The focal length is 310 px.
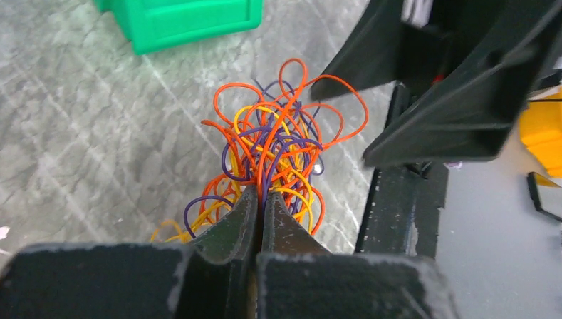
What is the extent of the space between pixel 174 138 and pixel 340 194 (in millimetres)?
174

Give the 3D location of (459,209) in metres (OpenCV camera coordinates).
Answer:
(0.252, 0.070, 0.433)

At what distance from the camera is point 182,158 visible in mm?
242

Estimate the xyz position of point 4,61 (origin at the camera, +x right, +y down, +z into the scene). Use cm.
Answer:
(-17.8, -6.3, 19.4)

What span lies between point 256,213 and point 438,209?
0.37 metres

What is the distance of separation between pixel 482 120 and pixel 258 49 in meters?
0.22

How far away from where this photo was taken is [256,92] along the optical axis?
0.30 meters

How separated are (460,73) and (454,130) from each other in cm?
3.8

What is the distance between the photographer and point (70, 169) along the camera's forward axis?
19.9cm

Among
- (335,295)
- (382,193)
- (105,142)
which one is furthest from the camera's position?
(382,193)

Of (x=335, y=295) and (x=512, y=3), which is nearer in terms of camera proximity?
(x=335, y=295)

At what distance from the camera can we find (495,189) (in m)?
0.51

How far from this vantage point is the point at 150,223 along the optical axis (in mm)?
217

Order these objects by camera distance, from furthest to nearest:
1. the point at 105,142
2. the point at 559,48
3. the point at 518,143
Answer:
1. the point at 518,143
2. the point at 105,142
3. the point at 559,48

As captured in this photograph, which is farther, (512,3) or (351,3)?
(351,3)

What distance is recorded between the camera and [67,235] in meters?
0.19

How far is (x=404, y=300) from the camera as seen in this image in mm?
31

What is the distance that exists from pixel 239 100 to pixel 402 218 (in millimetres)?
233

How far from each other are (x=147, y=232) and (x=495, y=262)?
480 mm

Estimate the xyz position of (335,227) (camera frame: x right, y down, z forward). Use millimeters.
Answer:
(54, 67, 307)

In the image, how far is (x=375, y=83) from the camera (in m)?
0.25

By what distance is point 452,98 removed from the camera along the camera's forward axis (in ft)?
0.53

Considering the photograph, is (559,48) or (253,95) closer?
(559,48)
